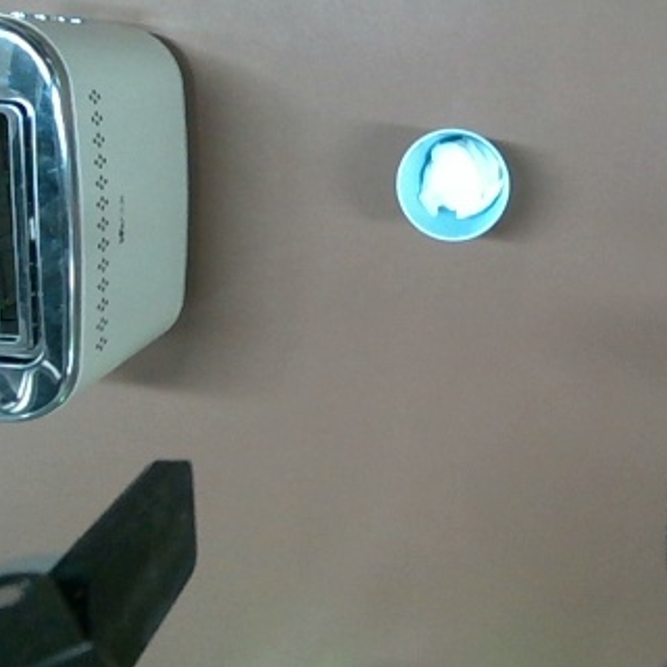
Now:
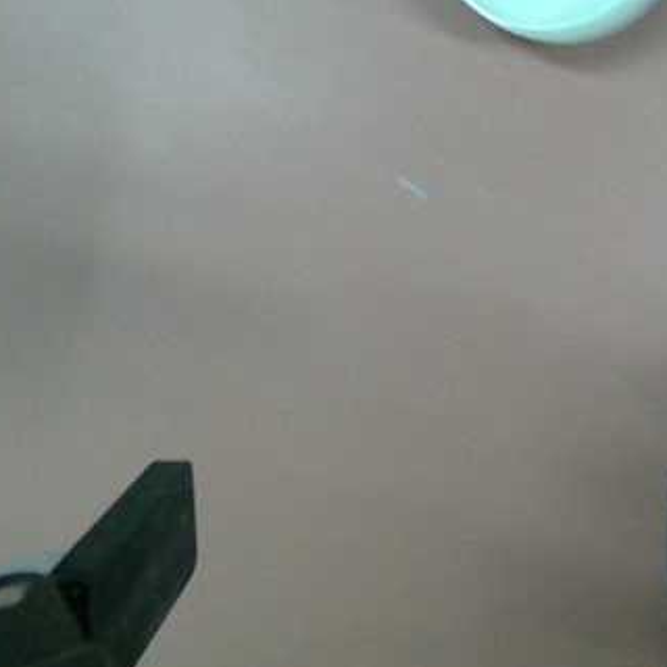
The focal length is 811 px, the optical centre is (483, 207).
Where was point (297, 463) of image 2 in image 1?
out of view
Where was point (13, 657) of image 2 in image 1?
on the gripper
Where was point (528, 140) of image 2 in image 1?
out of view
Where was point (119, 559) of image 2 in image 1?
on the gripper
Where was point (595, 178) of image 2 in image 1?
out of view
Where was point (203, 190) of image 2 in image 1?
[620, 162]
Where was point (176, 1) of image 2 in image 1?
[581, 4]
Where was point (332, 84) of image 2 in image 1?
out of view
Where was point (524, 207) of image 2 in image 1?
out of view
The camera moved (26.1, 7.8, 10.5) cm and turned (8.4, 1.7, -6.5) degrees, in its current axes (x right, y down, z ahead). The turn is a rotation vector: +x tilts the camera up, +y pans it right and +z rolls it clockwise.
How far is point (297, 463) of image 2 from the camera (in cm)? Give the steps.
In image 1: out of view, so can't triangulate
Depth by eye ≈ 50.9 cm
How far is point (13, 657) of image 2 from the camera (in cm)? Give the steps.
In image 1: it moves with the camera, so can't triangulate
Depth by eye ≈ 9.5 cm
